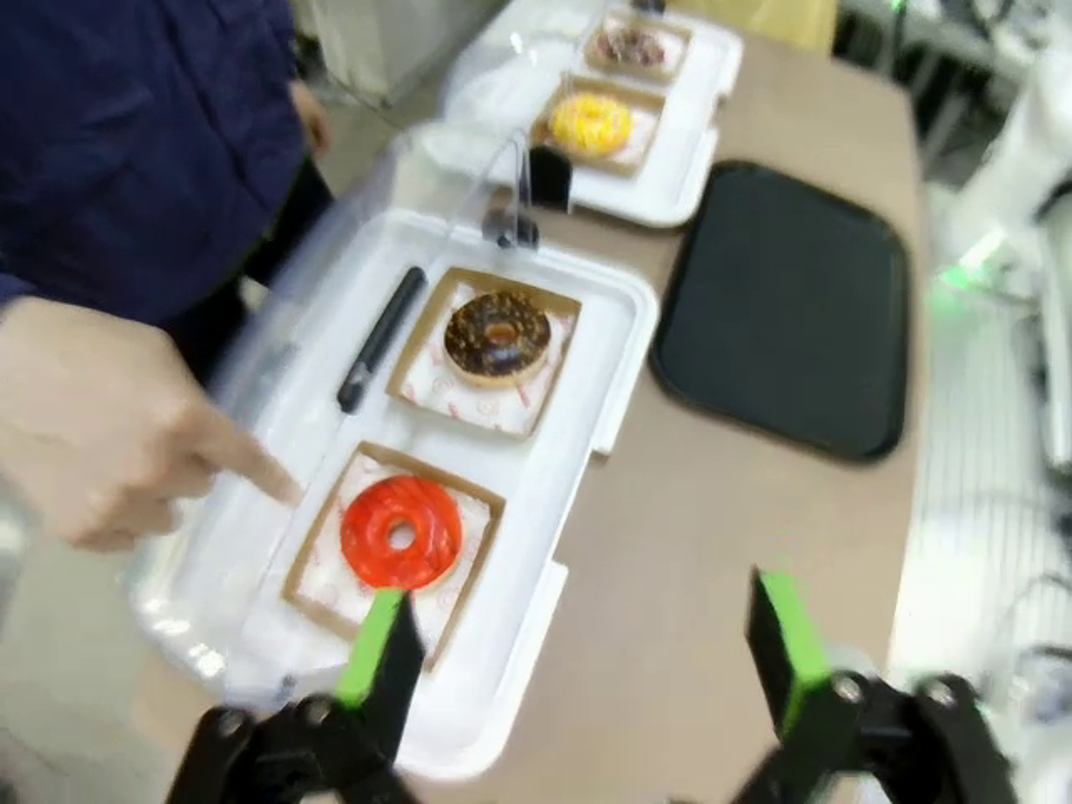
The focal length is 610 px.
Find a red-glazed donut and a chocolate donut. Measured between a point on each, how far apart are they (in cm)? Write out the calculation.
Red-glazed donut: at (411, 501), depth ≈ 44.4 cm
Chocolate donut: at (496, 339), depth ≈ 51.8 cm
Offset in the image plane ≈ 14.2 cm
Depth offset = 51.8 - 44.4 = 7.4 cm
Distance = √(offset in the image plane² + depth offset²) = √(14.2² + 7.4²) = 16.0 cm
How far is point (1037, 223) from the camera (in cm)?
63.2
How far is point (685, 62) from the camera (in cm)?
75.9
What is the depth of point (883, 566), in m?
0.465
